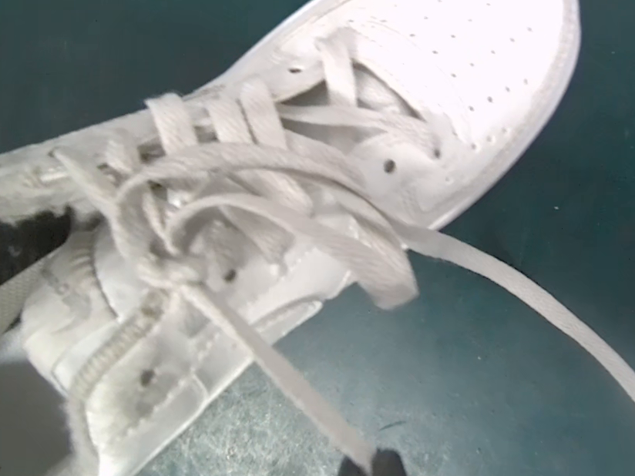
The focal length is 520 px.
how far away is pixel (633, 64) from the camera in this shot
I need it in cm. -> Maybe 20.6 centimetres.
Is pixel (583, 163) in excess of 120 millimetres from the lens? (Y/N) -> Y
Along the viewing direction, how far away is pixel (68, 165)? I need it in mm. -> Around 133 millimetres.
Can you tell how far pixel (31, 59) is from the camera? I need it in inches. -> I'd say 9.8 inches.
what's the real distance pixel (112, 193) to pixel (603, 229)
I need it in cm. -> Roughly 18.6 centimetres.
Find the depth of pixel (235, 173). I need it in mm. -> Looks like 131 millimetres.
